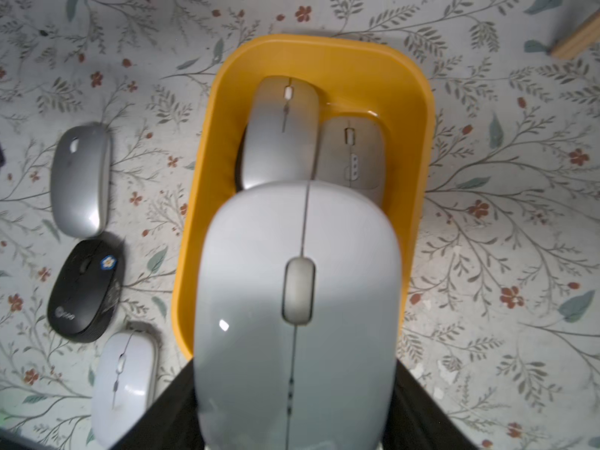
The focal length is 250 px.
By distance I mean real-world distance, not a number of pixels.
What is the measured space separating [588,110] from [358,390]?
320 millimetres

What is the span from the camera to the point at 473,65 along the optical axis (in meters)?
0.238

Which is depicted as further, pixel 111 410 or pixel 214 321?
pixel 111 410

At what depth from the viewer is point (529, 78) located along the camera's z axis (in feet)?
0.765

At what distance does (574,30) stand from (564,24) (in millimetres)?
33

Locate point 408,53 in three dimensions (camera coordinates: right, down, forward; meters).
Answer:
(0.106, -0.155, 0.244)

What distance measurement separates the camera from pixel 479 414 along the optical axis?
0.228 metres

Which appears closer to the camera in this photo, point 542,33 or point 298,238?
point 298,238

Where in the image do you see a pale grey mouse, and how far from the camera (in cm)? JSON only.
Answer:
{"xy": [352, 156], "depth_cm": 20.7}

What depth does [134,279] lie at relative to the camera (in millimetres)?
267

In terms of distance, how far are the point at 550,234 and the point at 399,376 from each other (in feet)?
0.802

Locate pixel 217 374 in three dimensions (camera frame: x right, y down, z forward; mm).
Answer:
(-23, 39, 71)

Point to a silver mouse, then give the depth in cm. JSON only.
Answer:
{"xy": [278, 132], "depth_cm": 19.8}

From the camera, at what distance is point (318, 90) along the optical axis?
8.99 inches

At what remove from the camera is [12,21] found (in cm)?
29.0

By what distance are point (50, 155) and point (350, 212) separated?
0.371 metres

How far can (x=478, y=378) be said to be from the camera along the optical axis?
0.229 metres

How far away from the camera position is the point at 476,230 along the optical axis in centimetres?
23.2

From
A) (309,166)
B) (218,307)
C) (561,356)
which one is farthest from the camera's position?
(561,356)

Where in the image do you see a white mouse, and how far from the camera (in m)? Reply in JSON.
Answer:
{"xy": [298, 311], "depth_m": 0.068}
